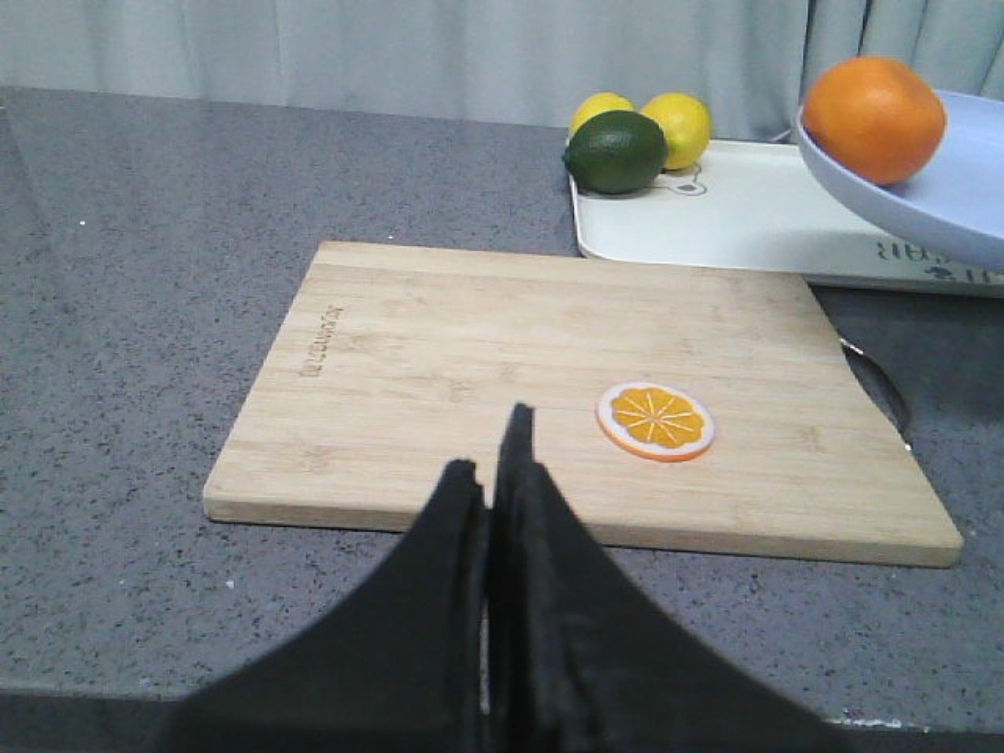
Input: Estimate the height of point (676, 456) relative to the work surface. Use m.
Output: Around 0.02 meters
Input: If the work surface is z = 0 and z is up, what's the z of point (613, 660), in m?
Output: Around 0.20 meters
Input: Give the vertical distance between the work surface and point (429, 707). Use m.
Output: Around 0.21 meters
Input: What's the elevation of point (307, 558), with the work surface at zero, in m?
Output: Around 0.00 meters
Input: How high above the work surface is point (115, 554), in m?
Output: Around 0.00 meters
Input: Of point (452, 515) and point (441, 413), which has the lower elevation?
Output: Point (441, 413)
